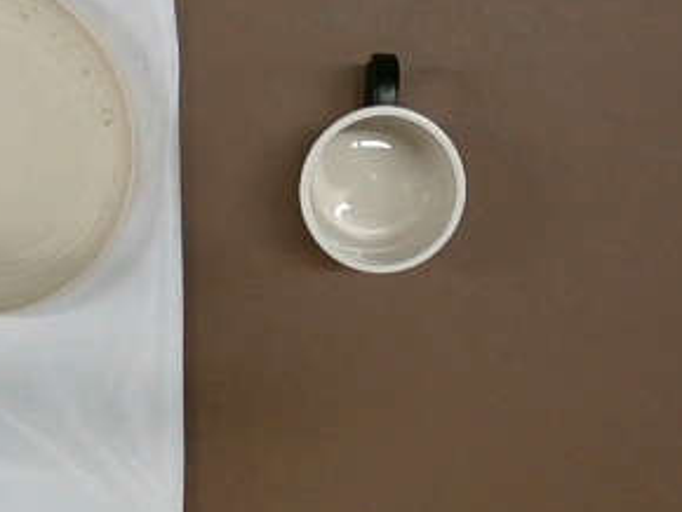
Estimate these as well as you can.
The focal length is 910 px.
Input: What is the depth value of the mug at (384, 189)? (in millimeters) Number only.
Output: 605
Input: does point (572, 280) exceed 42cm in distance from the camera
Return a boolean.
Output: True
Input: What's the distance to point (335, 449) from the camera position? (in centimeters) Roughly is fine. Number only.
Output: 64
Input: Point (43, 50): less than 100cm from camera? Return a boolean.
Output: True
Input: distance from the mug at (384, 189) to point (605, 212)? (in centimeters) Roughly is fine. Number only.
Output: 15
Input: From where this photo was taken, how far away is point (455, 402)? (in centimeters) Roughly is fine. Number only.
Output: 64
